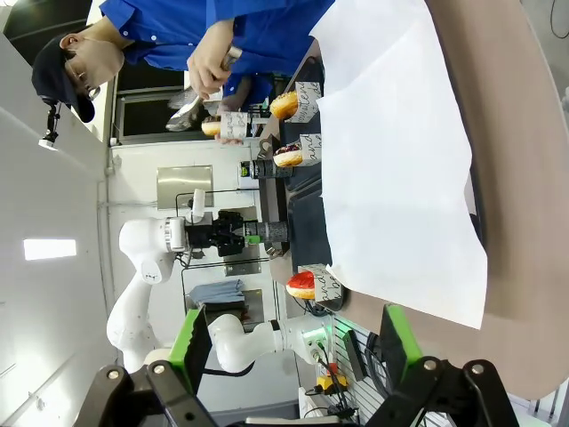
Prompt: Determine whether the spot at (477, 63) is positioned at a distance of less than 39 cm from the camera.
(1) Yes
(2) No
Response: (1) Yes

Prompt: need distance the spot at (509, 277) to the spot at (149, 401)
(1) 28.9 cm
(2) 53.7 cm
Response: (1) 28.9 cm

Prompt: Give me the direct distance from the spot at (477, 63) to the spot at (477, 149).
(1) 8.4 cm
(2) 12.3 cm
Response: (1) 8.4 cm

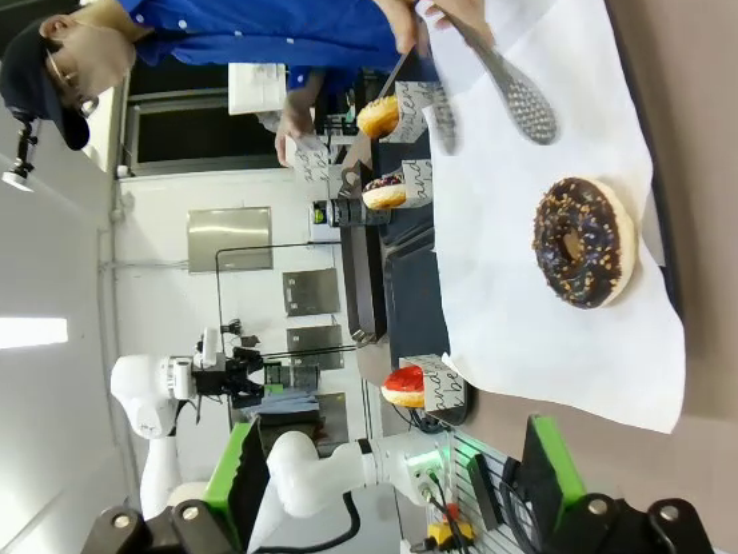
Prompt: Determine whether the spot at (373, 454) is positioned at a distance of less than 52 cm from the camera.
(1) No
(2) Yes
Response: (1) No

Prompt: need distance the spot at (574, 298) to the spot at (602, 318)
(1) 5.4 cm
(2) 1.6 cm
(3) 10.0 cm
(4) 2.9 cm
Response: (4) 2.9 cm

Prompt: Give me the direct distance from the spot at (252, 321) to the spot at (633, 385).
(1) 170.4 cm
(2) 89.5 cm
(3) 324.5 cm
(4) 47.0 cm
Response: (3) 324.5 cm

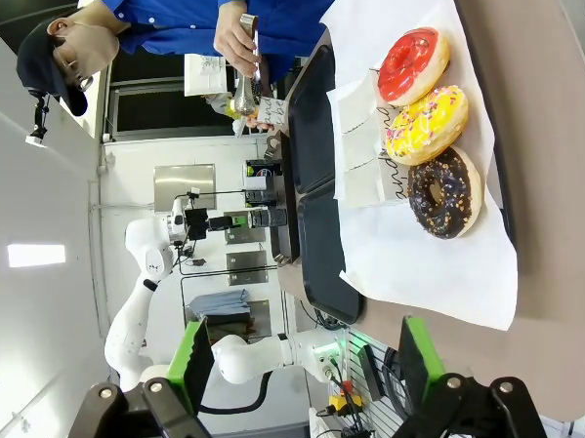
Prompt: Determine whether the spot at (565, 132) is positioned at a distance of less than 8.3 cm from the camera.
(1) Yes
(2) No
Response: (2) No

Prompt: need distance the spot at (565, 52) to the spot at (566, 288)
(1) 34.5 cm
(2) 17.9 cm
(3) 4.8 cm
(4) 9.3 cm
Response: (2) 17.9 cm

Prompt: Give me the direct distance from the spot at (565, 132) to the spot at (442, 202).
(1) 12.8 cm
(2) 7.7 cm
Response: (1) 12.8 cm

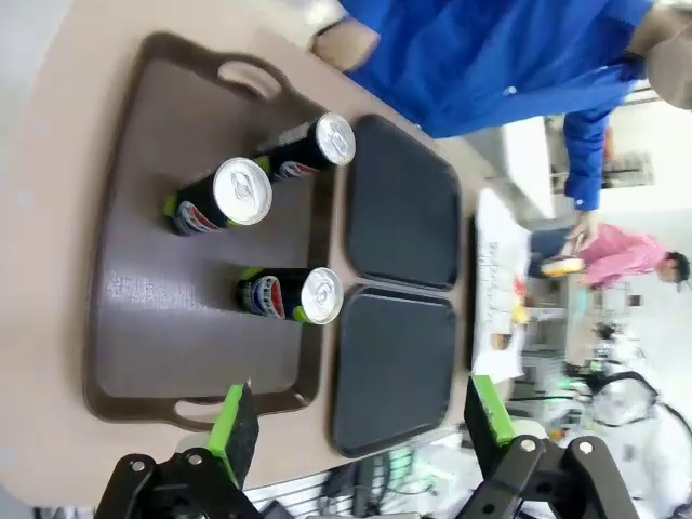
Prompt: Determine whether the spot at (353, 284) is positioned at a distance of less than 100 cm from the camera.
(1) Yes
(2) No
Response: (1) Yes

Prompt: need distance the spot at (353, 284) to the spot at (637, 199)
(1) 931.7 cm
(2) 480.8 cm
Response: (2) 480.8 cm

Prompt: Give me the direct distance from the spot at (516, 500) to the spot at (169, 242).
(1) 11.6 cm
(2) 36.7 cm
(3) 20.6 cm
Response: (2) 36.7 cm

